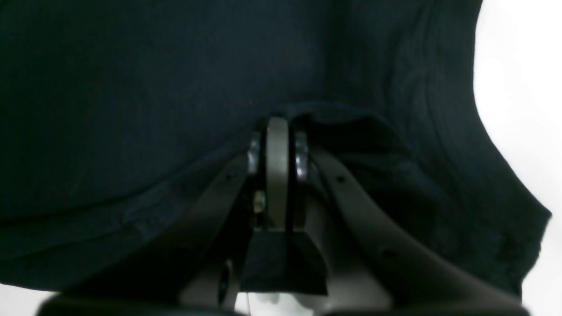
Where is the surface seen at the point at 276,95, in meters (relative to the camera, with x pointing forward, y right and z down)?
(0.175, -0.003, -0.042)

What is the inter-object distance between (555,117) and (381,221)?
15.3 centimetres

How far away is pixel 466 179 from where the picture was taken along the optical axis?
0.445 ft

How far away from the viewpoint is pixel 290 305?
0.171 meters

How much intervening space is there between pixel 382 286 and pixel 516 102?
0.527ft

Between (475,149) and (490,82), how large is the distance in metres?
0.044

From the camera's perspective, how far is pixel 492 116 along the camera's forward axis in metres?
0.144

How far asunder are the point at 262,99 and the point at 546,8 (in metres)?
0.174

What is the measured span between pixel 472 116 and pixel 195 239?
0.152 meters

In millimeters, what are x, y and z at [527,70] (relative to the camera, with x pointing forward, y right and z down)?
(143, 141, -50)

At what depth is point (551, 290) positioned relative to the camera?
139 mm

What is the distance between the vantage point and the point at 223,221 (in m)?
0.068

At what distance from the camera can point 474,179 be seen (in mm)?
135

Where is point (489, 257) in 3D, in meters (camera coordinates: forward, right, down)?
(0.133, 0.110, 0.053)

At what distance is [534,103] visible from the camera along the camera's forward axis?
0.467 feet

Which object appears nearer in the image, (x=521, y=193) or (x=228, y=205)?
(x=228, y=205)

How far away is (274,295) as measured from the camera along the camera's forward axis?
0.173m

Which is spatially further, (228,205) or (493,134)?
(493,134)

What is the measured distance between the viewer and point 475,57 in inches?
5.66

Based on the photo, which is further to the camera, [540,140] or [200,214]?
[540,140]

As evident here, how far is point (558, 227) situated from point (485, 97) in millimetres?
84
